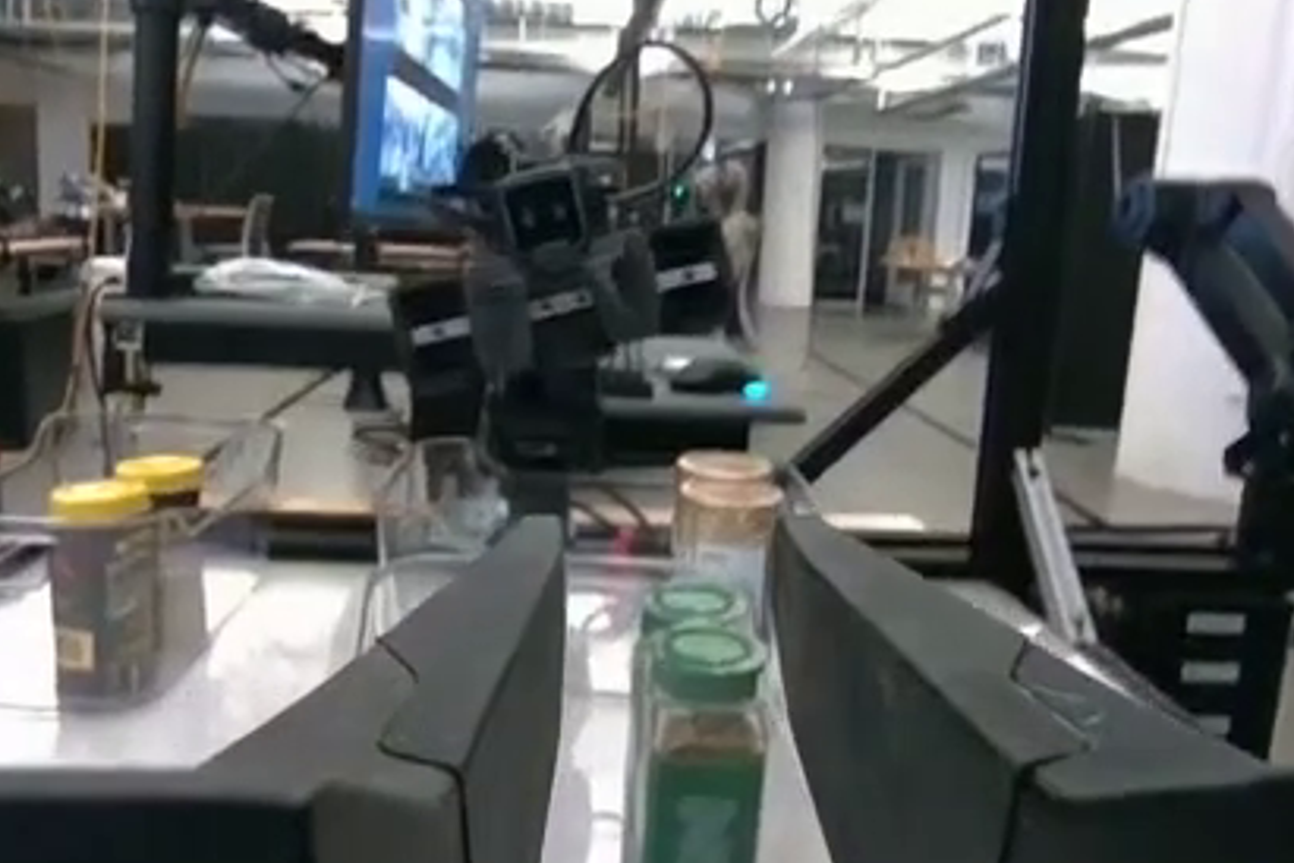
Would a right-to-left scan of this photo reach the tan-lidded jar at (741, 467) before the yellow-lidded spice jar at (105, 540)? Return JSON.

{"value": "yes"}

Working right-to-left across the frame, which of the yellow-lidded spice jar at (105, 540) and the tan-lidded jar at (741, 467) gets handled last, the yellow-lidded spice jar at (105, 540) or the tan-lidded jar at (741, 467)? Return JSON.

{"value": "the yellow-lidded spice jar"}

